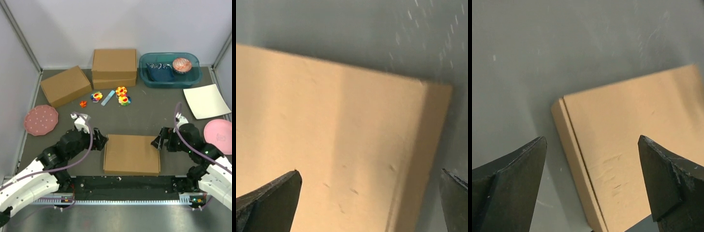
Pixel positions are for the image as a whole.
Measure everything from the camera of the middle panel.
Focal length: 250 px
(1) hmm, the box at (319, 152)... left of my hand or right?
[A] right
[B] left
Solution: B
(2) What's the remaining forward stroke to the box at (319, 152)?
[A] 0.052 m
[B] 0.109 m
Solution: A
